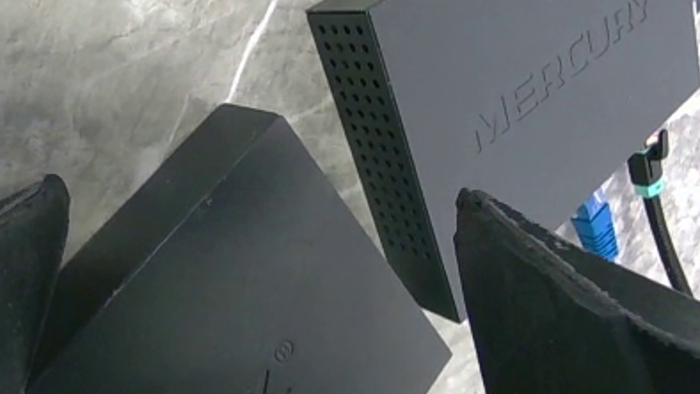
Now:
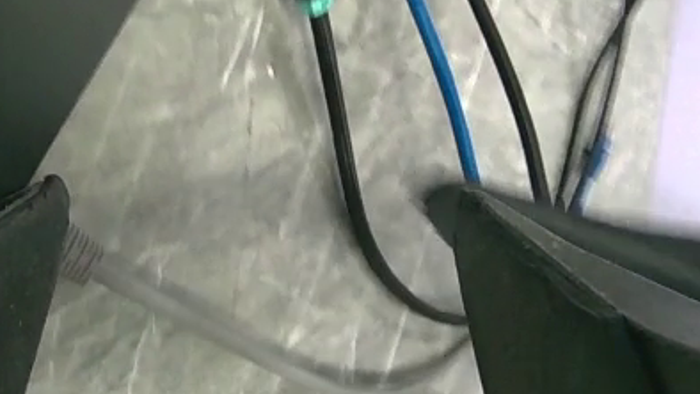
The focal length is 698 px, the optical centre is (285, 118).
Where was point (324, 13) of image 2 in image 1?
hidden
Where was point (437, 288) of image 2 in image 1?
out of view
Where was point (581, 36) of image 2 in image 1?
out of view
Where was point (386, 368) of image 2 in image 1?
out of view
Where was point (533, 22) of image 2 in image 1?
out of view
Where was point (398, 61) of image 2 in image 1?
hidden
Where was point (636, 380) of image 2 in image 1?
on the gripper
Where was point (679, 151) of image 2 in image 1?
out of view
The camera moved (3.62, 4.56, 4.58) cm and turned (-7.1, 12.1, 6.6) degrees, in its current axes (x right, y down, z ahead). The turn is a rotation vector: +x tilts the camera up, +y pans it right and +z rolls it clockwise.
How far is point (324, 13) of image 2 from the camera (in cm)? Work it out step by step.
Same point in image 1: hidden, so can't triangulate
Estimated depth ~ 22.8 cm
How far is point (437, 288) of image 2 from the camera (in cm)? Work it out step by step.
Same point in image 1: out of view, so can't triangulate
Estimated depth ~ 34.9 cm
